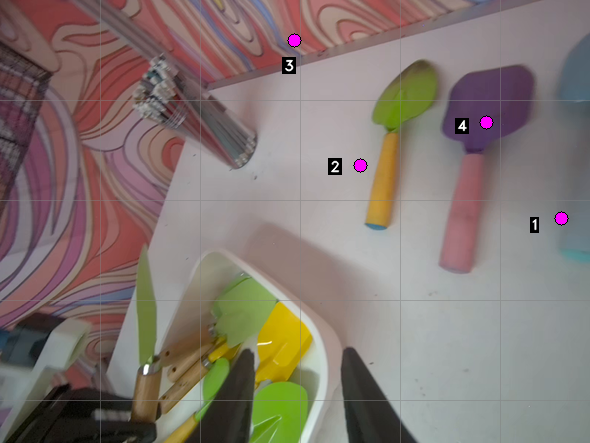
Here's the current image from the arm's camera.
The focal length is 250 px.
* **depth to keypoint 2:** 32.8 cm
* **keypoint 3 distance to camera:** 45.5 cm
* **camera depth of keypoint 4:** 22.9 cm
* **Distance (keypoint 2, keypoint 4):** 13.6 cm
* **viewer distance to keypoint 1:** 20.4 cm
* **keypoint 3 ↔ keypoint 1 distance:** 45.5 cm
